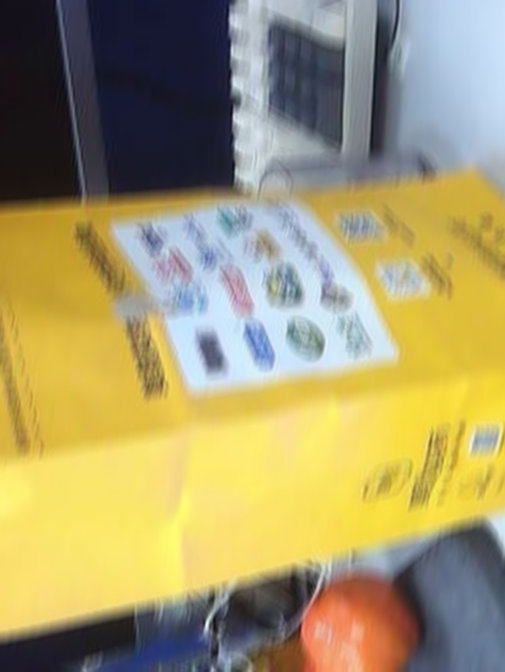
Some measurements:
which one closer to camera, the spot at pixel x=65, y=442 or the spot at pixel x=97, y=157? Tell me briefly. That's the spot at pixel x=65, y=442.
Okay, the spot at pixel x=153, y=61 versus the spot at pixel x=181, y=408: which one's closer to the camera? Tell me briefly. Should be the spot at pixel x=181, y=408.
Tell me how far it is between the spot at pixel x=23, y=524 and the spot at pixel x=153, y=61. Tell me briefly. roughly 0.433 meters
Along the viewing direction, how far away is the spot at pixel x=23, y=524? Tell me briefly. I'd estimate 0.311 meters.
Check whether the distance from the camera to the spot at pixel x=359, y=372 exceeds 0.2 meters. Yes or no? yes
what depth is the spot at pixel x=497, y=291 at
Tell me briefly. Around 0.386 meters.
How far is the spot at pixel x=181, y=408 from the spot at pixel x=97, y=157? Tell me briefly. Roughly 0.270 meters in a straight line.
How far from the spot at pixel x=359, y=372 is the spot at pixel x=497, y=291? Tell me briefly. It comes to 0.086 meters.
